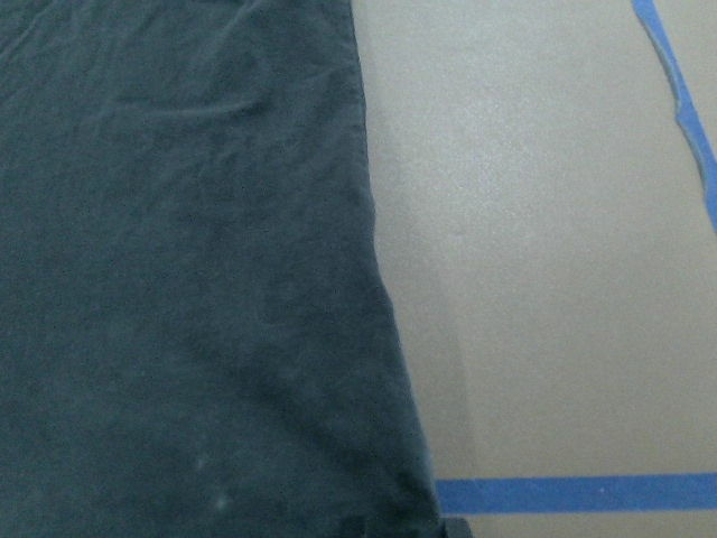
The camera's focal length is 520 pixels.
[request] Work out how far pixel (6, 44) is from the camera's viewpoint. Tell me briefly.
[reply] Roughly 27.8cm from the viewpoint.
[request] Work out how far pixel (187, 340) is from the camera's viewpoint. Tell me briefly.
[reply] Roughly 18.7cm from the viewpoint.
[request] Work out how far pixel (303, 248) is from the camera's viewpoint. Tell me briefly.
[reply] Roughly 19.4cm from the viewpoint.
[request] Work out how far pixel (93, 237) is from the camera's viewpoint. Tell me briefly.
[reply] Roughly 21.3cm from the viewpoint.
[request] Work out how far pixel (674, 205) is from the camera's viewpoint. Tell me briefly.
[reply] Roughly 19.6cm from the viewpoint.
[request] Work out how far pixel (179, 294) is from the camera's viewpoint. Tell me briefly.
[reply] Roughly 19.6cm from the viewpoint.
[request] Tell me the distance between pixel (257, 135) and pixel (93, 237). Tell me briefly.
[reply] My estimate is 8.0cm.
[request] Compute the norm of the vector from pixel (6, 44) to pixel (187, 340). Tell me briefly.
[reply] Close to 21.6cm.
